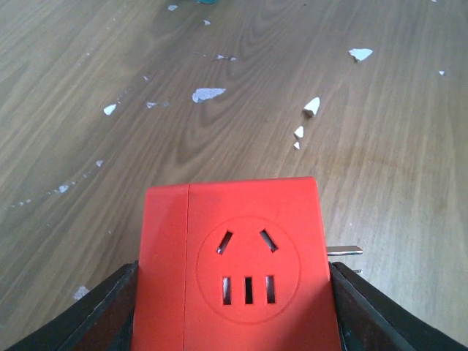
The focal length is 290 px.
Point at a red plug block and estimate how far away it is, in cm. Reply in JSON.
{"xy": [235, 273], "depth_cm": 8.5}
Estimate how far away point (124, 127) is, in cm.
17.7
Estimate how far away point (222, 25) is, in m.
0.22
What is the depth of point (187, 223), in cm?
9.2
